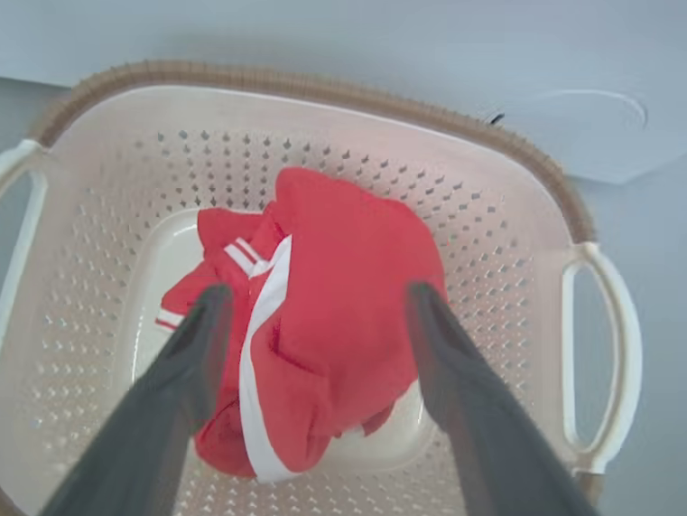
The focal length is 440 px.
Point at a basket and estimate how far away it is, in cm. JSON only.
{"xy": [169, 140], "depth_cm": 27.7}
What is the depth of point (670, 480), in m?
0.385
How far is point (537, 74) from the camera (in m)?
0.272
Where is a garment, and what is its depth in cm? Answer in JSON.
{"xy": [317, 260], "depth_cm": 23.6}
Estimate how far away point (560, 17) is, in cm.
22.7
